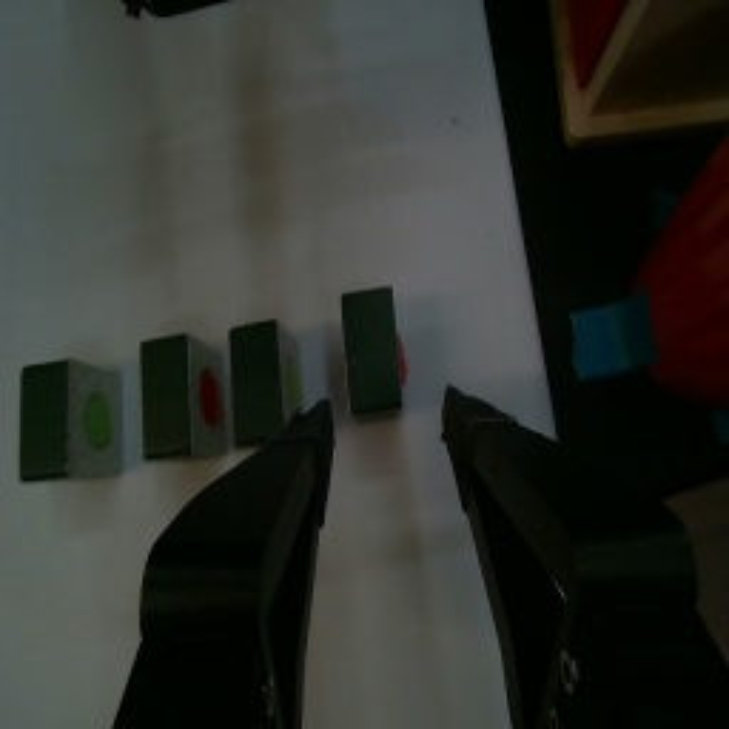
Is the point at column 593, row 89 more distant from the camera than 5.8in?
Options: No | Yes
Yes
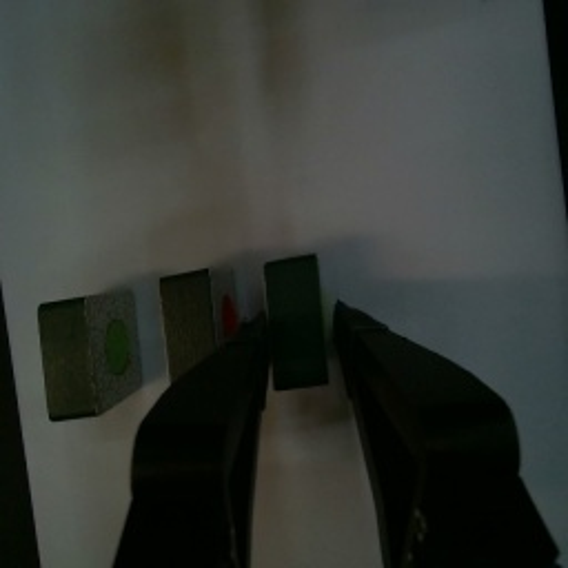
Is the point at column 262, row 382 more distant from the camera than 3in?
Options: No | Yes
Yes
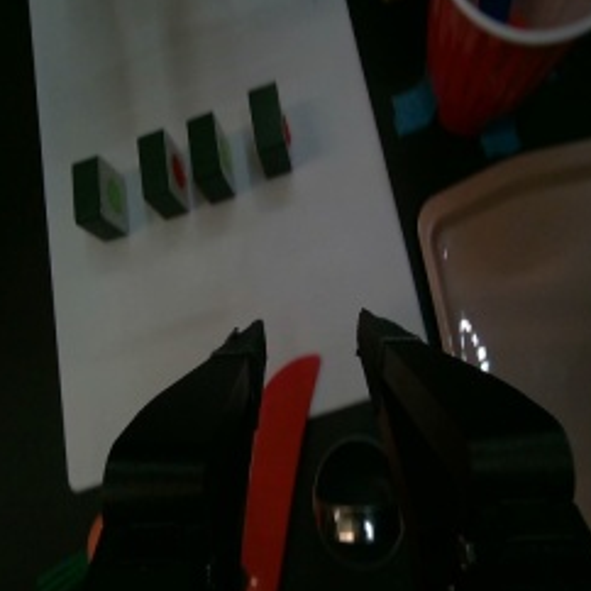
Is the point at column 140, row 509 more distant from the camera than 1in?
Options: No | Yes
Yes
